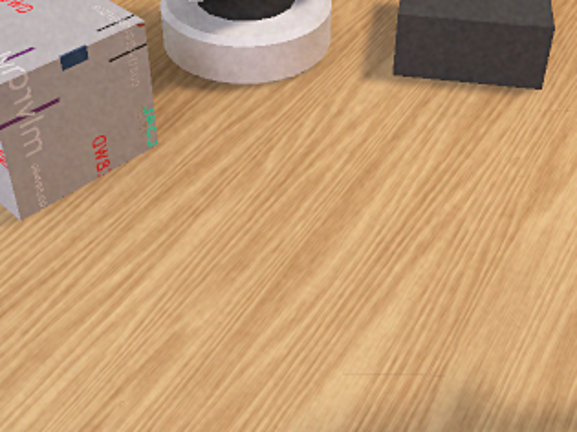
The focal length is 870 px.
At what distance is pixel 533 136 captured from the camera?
1.667 feet

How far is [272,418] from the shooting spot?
0.369m

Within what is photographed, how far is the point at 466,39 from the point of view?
52.7 centimetres

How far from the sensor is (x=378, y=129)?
513 mm

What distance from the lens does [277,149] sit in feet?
1.637

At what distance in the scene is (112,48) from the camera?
44.0 centimetres

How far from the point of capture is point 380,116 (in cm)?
52.3

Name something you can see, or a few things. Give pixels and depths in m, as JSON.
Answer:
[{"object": "box", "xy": [473, 17], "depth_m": 0.520}]
